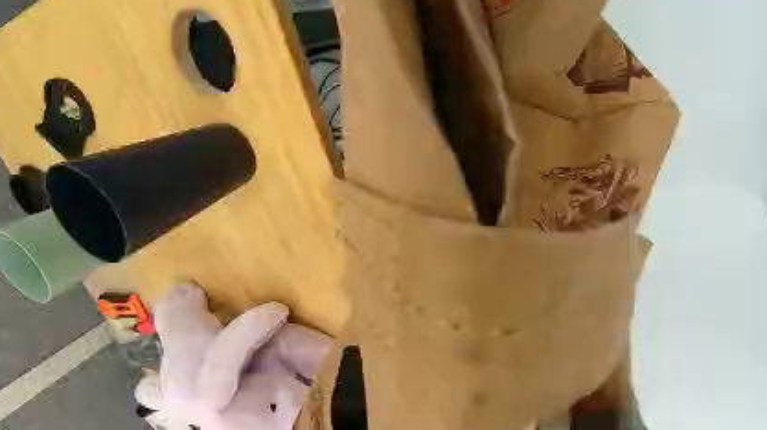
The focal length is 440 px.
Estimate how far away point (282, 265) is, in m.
0.540
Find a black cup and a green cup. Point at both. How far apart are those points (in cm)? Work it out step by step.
Black cup: pixel (153, 190), depth ≈ 36.2 cm
Green cup: pixel (37, 256), depth ≈ 43.1 cm
Difference in the image plane ≈ 16.6 cm
Depth difference = 43.1 - 36.2 = 6.9 cm
Distance = sqrt(difference in the image plane^2 + depth difference^2) = sqrt(16.6^2 + 6.9^2) = 18.0 cm
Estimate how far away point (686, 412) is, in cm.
121.8
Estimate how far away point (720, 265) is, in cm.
100.0
